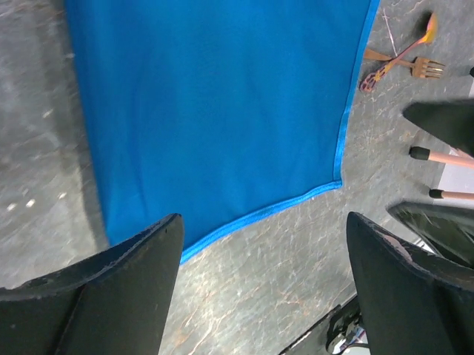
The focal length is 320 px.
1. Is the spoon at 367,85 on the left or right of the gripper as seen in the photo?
right
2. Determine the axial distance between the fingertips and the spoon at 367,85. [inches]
8.0
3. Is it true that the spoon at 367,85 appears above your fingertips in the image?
yes
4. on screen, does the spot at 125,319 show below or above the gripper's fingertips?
below
